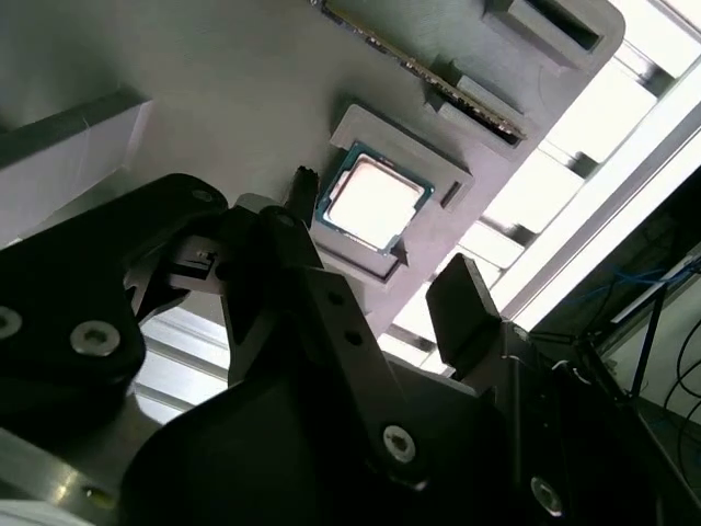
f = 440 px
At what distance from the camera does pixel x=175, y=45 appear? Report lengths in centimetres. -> 16.1
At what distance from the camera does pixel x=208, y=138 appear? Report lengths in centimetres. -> 17.9
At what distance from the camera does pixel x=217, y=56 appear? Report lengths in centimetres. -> 16.3
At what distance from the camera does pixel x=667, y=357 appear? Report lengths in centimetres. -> 119.0
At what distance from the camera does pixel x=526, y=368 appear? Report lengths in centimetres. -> 10.2
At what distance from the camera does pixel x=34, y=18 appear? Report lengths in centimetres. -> 15.8
